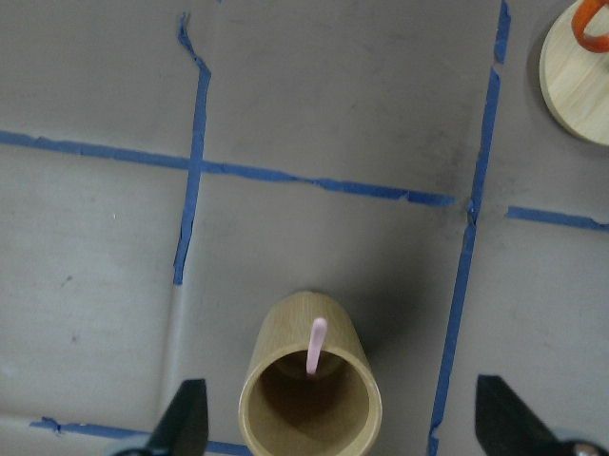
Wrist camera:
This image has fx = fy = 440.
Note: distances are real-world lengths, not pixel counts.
range the spot at pixel <456, 410> to the spot at pixel <343, 302> = 13.9 cm
the spot at pixel <410, 193> depth estimate = 37.0 cm
the spot at pixel <335, 369> z distance from camera = 36.5 cm
direct distance the spot at pixel <335, 369>–the spot at pixel <2, 313> = 28.9 cm
